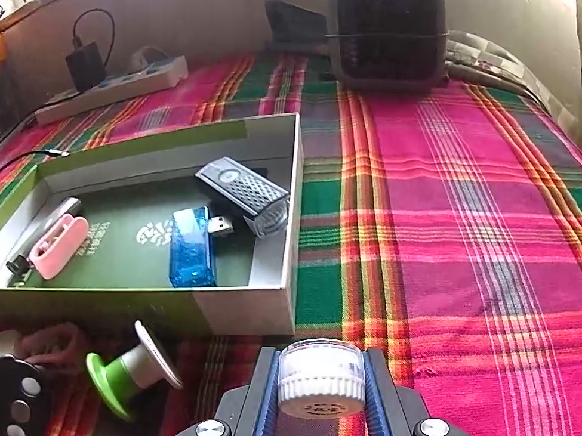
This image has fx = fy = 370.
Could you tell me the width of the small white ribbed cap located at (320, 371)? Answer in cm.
2.5 cm

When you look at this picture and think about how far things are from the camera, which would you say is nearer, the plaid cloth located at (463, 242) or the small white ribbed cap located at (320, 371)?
the small white ribbed cap

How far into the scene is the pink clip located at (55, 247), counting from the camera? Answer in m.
0.193 m

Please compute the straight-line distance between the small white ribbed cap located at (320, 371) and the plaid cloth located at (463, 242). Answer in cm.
13.0 cm

